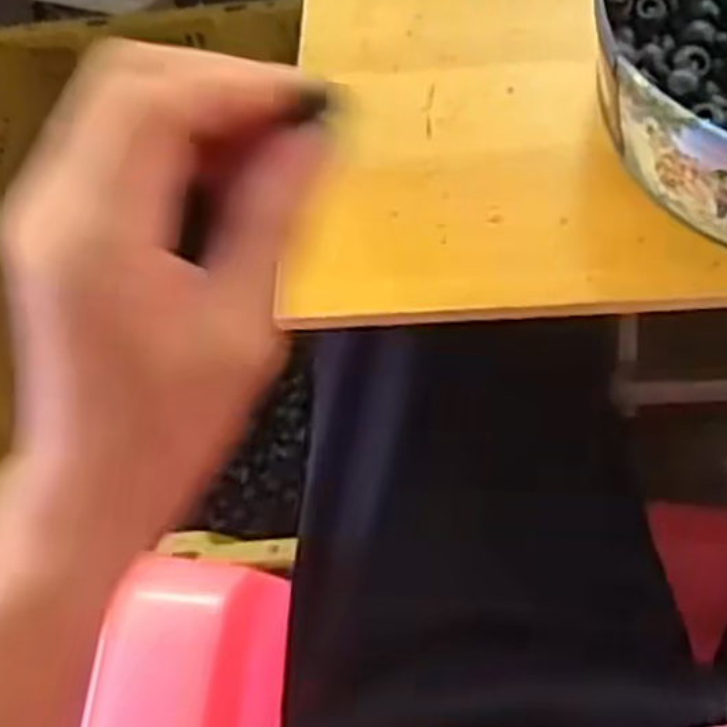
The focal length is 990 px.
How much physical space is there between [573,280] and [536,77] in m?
0.101

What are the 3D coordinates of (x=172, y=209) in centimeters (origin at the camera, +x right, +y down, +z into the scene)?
(-4.7, -4.0, 25.7)

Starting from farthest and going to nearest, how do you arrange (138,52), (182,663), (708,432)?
(708,432), (182,663), (138,52)

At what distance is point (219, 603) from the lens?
41.1 centimetres

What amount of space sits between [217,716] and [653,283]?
239 millimetres

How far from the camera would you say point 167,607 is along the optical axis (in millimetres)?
402

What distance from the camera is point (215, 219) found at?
266 millimetres

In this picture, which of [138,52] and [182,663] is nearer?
[138,52]

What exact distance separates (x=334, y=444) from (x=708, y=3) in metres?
0.264

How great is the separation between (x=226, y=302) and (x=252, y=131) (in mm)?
47

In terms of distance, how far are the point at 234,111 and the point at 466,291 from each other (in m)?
0.148

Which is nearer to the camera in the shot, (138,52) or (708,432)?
(138,52)

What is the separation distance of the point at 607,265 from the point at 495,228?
0.048m

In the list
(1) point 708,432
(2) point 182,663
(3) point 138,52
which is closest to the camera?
(3) point 138,52

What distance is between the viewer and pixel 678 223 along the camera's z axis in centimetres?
37.7

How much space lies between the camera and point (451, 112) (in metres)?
0.423

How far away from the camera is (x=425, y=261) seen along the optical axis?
393mm

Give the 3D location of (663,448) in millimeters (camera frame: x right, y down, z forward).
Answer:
(275, 77, 885)

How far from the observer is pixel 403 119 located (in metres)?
0.424

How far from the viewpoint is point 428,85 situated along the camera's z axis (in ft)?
1.412

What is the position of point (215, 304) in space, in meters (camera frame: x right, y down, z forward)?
(-0.038, -0.017, 0.269)

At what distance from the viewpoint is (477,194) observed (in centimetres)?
40.6
